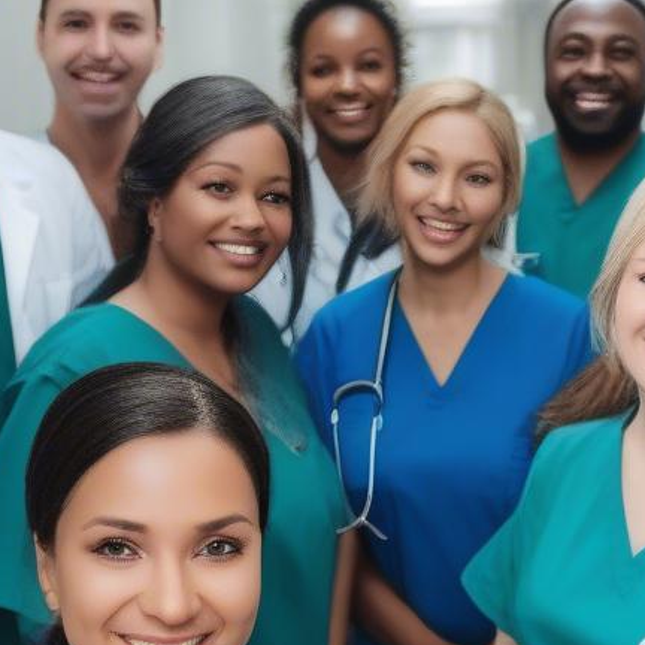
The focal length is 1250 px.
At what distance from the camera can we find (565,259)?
257cm

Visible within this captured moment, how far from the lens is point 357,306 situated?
6.13 feet

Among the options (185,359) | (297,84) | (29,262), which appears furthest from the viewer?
(297,84)

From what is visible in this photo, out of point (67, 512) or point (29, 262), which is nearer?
point (67, 512)

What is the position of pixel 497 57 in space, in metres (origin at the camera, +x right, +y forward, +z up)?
(2.56, 18.38, 3.84)

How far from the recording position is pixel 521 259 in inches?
97.7

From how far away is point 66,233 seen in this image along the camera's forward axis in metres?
2.34

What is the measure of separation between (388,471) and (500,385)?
0.20 m

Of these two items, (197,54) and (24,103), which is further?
(197,54)

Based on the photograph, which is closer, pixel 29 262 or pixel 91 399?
pixel 91 399

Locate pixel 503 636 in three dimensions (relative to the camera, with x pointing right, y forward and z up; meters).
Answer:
(0.22, 1.46, -0.38)

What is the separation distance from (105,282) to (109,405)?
67cm

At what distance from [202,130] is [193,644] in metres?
0.81

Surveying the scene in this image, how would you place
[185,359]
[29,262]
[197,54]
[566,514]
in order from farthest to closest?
[197,54], [29,262], [185,359], [566,514]

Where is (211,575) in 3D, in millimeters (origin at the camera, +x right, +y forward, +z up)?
(-92, 1052, -212)

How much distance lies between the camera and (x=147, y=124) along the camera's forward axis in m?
1.73

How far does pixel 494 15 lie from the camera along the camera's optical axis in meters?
17.6

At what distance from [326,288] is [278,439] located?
2.64ft

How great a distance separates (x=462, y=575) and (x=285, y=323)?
671 mm

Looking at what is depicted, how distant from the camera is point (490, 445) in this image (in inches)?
66.8

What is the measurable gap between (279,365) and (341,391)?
10 centimetres

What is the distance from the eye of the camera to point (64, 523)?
110cm

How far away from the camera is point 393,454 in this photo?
1725mm
